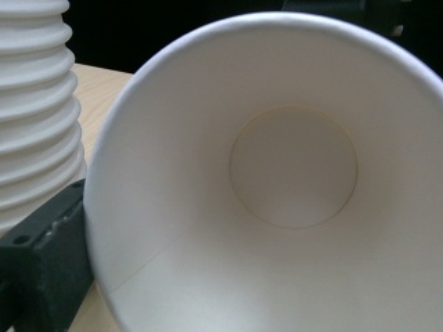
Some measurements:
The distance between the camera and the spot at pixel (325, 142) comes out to 0.111 m.
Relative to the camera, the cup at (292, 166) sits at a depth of 0.118 m.
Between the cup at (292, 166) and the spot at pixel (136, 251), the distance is 0.066 m.
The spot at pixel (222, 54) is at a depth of 0.070 m.
